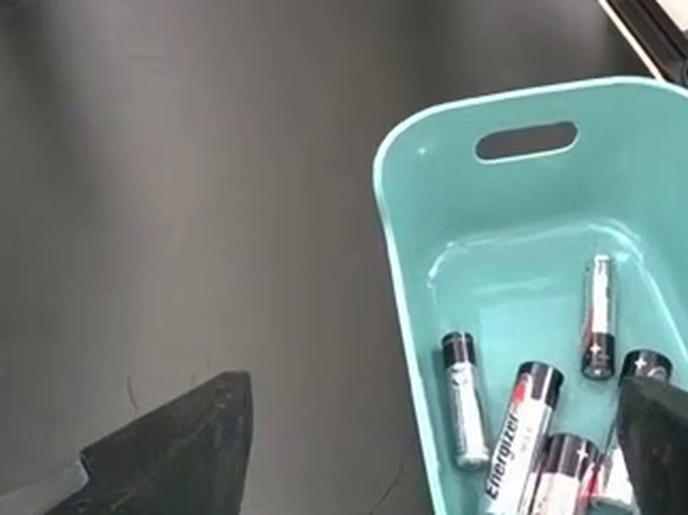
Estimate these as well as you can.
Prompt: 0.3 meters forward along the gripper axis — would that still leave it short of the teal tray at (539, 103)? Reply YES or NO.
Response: NO.

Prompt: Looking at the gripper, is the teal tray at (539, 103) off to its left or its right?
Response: Right.

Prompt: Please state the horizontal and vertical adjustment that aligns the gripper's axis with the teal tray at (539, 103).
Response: 0.041 meters right; 0.037 meters up.

